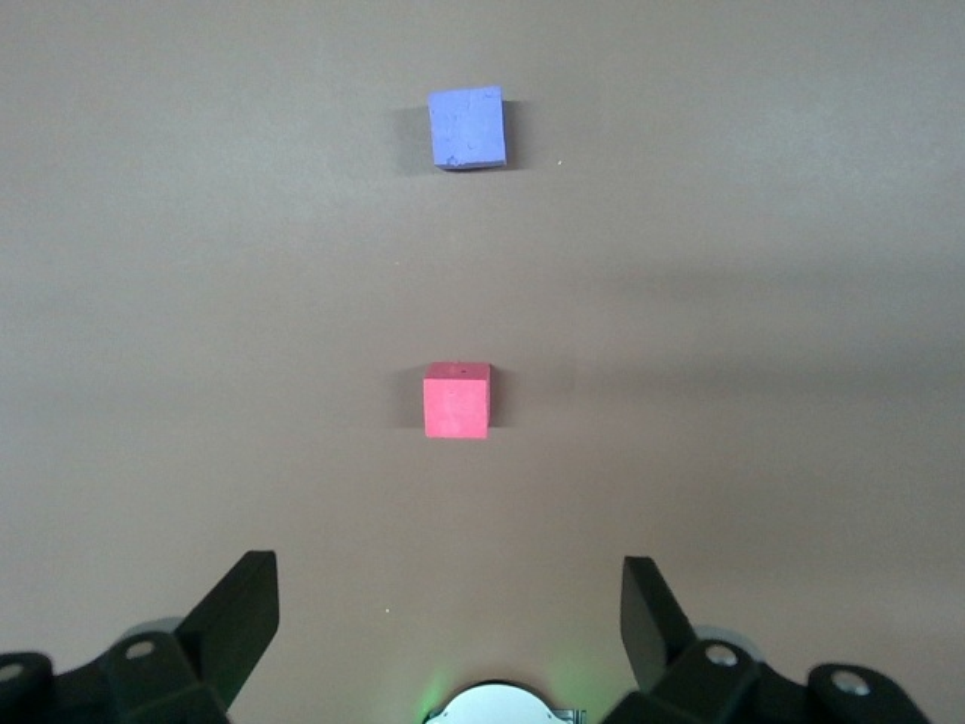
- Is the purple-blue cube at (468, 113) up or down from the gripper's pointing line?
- up
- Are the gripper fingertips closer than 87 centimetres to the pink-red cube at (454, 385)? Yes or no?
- yes
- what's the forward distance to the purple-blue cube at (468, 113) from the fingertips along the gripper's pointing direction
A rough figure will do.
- 14 inches
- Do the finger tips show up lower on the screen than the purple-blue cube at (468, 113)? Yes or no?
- yes
